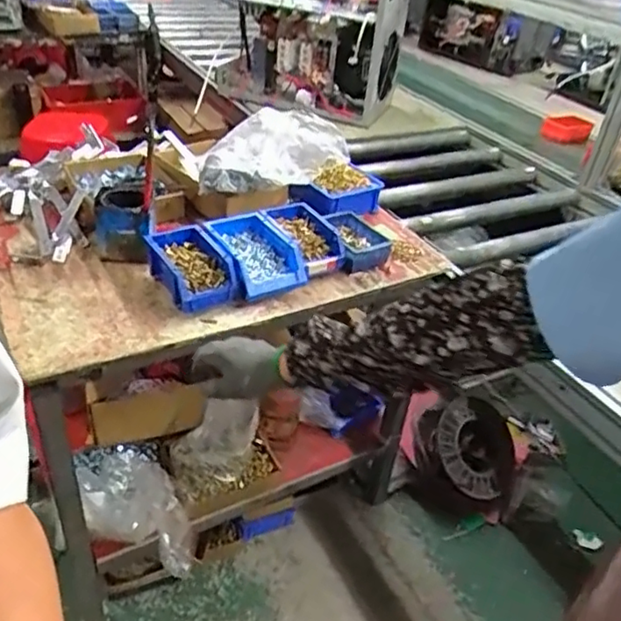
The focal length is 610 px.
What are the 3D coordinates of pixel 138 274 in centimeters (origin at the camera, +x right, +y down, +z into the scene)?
(-29.7, -6.3, 105.5)

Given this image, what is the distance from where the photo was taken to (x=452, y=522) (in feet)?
5.22

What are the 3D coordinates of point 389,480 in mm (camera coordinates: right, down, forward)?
(207, 442, 1593)

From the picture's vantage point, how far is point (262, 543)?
1.46 meters

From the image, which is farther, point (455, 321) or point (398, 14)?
point (398, 14)

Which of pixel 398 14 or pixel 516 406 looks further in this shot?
pixel 516 406

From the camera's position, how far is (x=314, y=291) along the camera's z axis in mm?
1054

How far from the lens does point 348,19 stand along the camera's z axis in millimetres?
1805

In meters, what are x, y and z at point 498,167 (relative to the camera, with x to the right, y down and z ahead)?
(0.556, -0.421, 1.809)

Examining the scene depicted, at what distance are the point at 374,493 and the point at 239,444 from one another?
62.3 cm

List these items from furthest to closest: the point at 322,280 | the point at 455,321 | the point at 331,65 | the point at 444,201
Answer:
1. the point at 331,65
2. the point at 444,201
3. the point at 322,280
4. the point at 455,321

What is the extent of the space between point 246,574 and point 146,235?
839 mm

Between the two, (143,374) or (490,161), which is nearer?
(143,374)

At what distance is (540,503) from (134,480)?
101.7 cm

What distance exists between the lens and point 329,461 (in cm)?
135.9

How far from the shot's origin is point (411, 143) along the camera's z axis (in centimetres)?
211.7

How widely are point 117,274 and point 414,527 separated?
99.7 centimetres

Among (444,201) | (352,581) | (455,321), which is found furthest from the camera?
(444,201)

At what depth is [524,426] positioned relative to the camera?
71.57 inches

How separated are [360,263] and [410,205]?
58.4 centimetres

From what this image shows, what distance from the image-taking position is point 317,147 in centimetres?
125.2

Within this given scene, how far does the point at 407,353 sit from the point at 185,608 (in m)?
1.05

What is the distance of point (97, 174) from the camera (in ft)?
4.18
